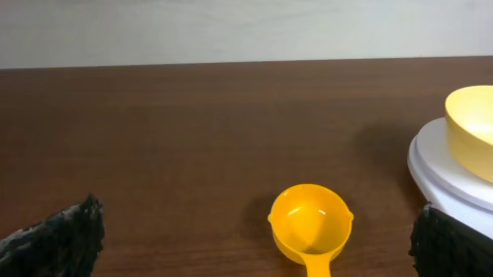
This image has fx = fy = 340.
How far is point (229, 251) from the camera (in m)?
0.28
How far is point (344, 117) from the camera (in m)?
0.45
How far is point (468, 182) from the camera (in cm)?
29.3
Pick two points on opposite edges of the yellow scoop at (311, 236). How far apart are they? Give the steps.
Real size ≈ 5.8 cm
Edge pixels: (270, 223), (342, 246)
Size in the image = √((342 − 270)² + (246 − 223)²) = 76 px
